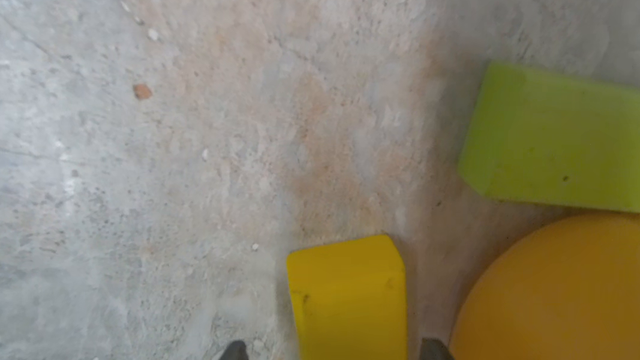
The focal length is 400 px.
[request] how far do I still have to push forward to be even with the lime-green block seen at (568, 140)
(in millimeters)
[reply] 26 millimeters
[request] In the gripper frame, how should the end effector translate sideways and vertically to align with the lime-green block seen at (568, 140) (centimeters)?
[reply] right 5.7 centimeters; up 4.0 centimeters
